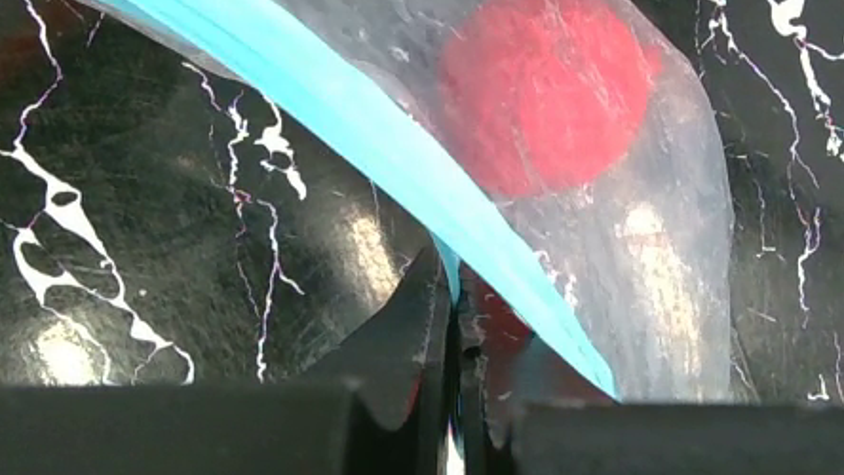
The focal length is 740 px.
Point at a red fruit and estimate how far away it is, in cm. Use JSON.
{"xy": [546, 71], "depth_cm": 27.2}
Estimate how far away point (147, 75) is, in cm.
23.8
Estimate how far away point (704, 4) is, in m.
0.303
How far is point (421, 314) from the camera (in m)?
0.108
